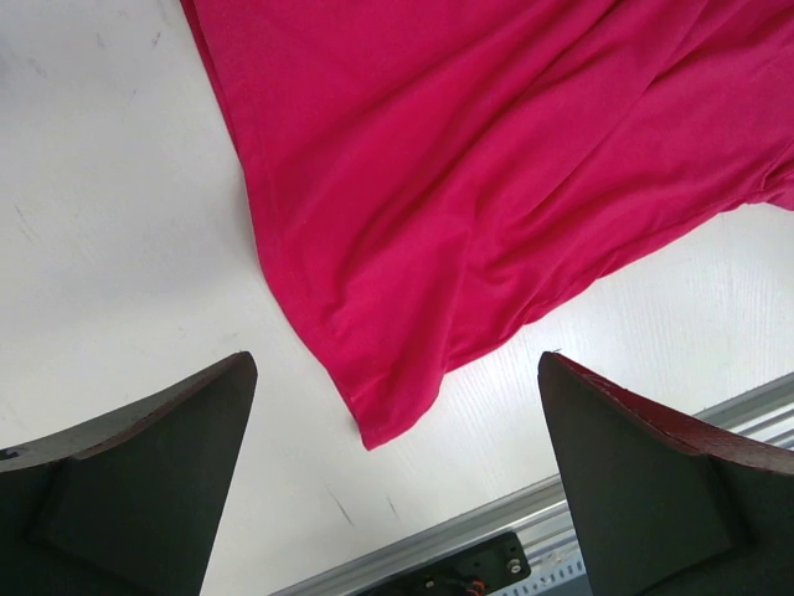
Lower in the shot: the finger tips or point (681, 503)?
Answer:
point (681, 503)
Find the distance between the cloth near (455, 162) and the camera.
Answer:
310 mm
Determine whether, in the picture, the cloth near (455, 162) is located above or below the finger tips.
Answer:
above
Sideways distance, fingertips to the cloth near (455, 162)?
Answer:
right by 37 mm
